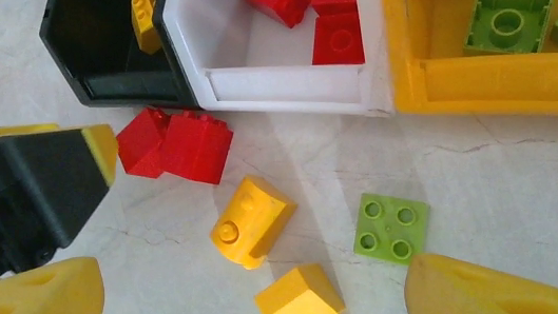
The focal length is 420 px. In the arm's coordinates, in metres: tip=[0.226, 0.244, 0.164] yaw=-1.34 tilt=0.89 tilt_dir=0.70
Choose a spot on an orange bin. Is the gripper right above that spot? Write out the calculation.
Orange bin: pixel (494, 94)
Going straight down, the gripper lands at: (385, 263)
Offset right in the picture ≈ 0.059 m
Offset up in the picture ≈ 0.070 m
Picture right, in the arm's axes = (cos(yaw), sin(yaw)) = (cos(-1.34), sin(-1.34)) = (0.229, -0.973)
Picture up, in the arm's axes = (-sin(yaw), cos(yaw)) = (0.973, 0.229)
Move = offset right × picture right + offset up × picture up = 0.059 × (0.229, -0.973) + 0.070 × (0.973, 0.229) = (0.082, -0.041) m
Target = tip + move = (0.226, 0.244) + (0.082, -0.041) = (0.308, 0.203) m
Length of the move = √(0.082² + (-0.041)²) = 0.092 m
Lined up (within 0.02 m)? 0.092 ≥ 0.02, so no
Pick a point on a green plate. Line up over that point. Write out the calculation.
Green plate: pixel (392, 227)
Going straight down, the gripper lands at: (385, 263)
Offset right in the picture ≈ 0.005 m
Offset up in the picture ≈ 0.017 m
Picture right, in the arm's axes = (cos(yaw), sin(yaw)) = (cos(-1.34), sin(-1.34)) = (0.229, -0.973)
Picture up, in the arm's axes = (-sin(yaw), cos(yaw)) = (0.973, 0.229)
Move = offset right × picture right + offset up × picture up = 0.005 × (0.229, -0.973) + 0.017 × (0.973, 0.229) = (0.018, -0.001) m
Target = tip + move = (0.226, 0.244) + (0.018, -0.001) = (0.244, 0.243) m
Length of the move = √(0.018² + (-0.001)²) = 0.018 m
Lined up before the move (within 0.02 m)? 0.018 < 0.02, so yes
